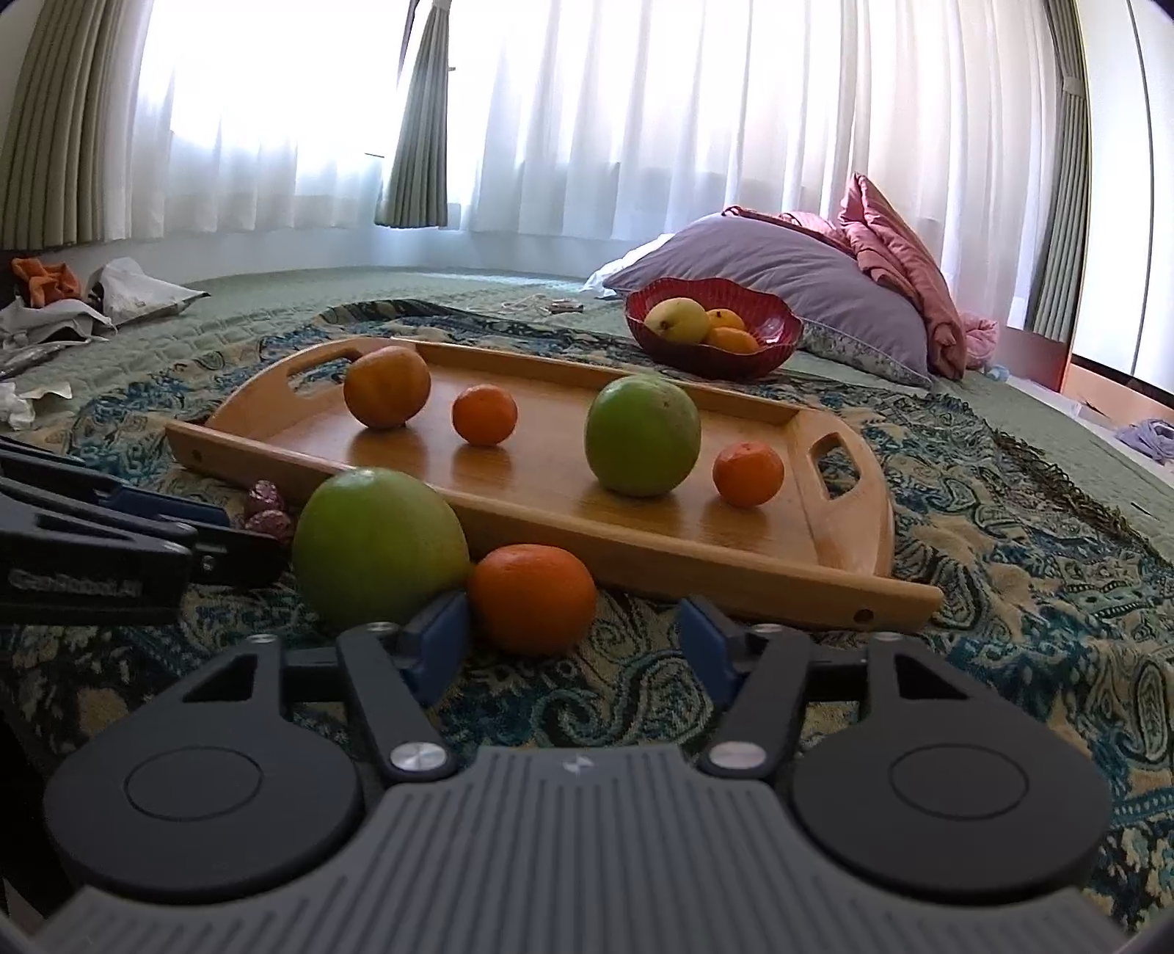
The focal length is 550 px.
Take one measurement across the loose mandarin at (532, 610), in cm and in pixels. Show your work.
Real size ≈ 3.4 cm
Edges: (532, 544), (532, 655)
Apparent size = 655 − 544 = 111 px
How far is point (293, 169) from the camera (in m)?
1.20
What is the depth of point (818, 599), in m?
0.18
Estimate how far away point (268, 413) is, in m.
0.28
